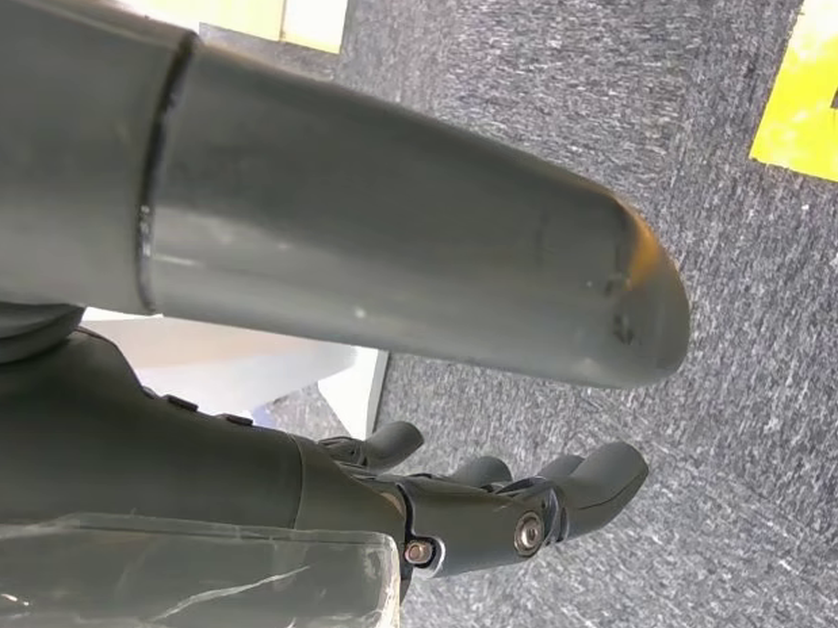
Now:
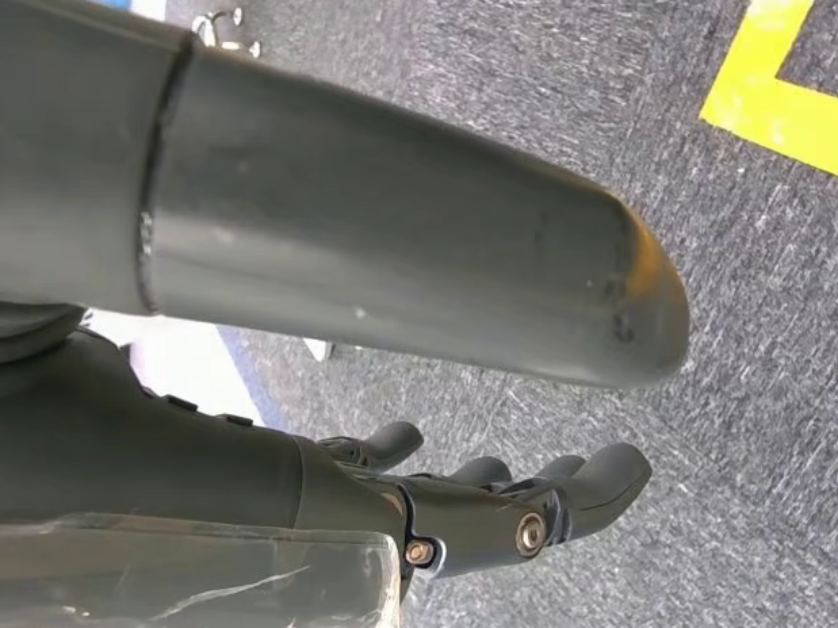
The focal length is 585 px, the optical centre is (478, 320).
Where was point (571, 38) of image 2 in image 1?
[599, 94]
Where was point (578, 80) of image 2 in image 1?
[611, 134]
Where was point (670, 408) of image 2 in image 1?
[757, 473]
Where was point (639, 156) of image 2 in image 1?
[687, 204]
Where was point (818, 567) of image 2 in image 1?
out of view
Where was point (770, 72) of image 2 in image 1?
[824, 102]
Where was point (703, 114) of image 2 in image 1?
[753, 153]
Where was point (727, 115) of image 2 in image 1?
[781, 152]
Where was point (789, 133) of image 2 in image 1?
out of view
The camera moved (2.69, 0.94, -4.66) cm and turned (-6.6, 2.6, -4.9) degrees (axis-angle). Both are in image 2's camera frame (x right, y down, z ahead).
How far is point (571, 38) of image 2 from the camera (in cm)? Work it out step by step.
In image 1: (599, 94)
Lens distortion: small
With the camera's turn undone = (599, 94) rotated by (6.6, -2.6, 4.9) degrees = (600, 26)
Parallax in x = 600 - 571 = 29 px
Pixels from centre = 600 - 478 = 122 px
Depth = (focal length * move right - pixels from centre * move ahead) / parallax = (585 * 2.69 - 122 * (-4.66)) / 29 = (1573.65 - (-568.52)) / 29 = 2142.17 / 29 = 73.9 cm
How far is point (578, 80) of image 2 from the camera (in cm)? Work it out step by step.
In image 1: (611, 134)
Lens distortion: small
With the camera's turn undone = (611, 134) rotated by (6.6, -2.6, 4.9) degrees = (607, 71)
Parallax in x = 607 - 578 = 29 px
Pixels from centre = 607 - 478 = 129 px
Depth = (focal length * move right - pixels from centre * move ahead) / parallax = (585 * 2.69 - 129 * (-4.66)) / 29 = (1573.65 - (-601.14)) / 29 = 2174.79 / 29 = 75.0 cm
